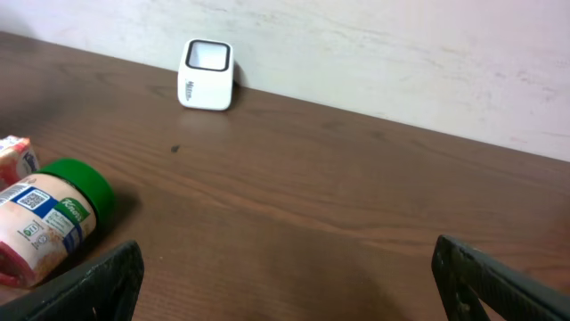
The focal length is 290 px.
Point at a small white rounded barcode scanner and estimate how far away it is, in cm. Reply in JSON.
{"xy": [207, 61], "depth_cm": 49.3}
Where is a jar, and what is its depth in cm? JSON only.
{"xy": [56, 204], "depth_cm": 21.0}
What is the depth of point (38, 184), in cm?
21.4
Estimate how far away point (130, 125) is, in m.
0.421
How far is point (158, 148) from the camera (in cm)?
38.5
